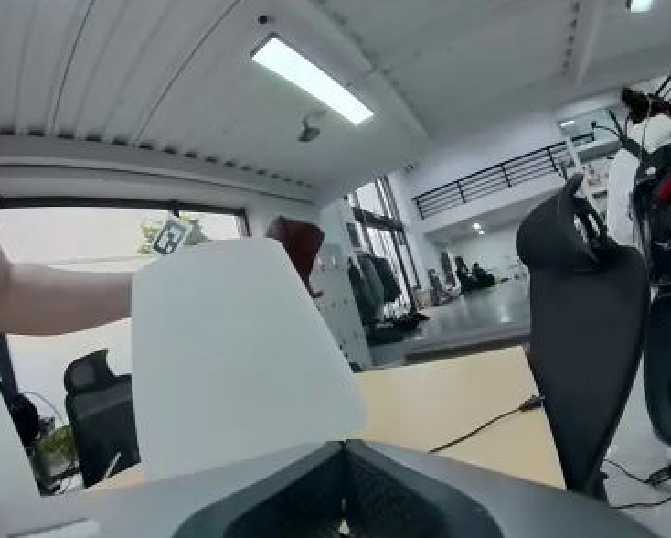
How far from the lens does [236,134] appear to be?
257.1 cm

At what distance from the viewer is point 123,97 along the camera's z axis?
1635 mm

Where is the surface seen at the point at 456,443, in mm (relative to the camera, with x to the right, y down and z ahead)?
(207, 293, 387)

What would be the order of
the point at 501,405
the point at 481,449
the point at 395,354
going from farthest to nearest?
the point at 395,354 → the point at 501,405 → the point at 481,449

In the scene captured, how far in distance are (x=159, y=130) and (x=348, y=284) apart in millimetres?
2614

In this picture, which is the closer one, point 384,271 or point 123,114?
point 123,114

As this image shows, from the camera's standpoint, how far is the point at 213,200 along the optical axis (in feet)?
10.10

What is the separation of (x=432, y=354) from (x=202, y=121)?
11.197 ft

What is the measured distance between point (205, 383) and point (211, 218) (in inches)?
132.58

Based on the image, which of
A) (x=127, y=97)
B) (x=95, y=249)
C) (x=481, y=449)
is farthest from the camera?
(x=95, y=249)

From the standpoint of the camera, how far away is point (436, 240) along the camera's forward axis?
19.316ft

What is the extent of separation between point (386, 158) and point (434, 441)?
3764 millimetres

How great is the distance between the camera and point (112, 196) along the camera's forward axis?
223.0 centimetres

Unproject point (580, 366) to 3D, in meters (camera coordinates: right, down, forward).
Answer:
(0.409, 0.150, 0.345)

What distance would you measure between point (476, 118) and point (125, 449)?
4260mm

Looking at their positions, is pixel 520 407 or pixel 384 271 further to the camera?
pixel 384 271

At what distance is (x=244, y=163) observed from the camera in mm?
3111

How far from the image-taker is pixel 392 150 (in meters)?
3.61

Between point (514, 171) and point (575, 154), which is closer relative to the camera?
point (575, 154)

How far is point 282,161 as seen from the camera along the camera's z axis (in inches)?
130.87

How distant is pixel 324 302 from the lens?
3.01m

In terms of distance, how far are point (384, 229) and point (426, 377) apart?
5.11 m

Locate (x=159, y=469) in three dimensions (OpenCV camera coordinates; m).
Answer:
(-0.120, 0.129, 0.137)
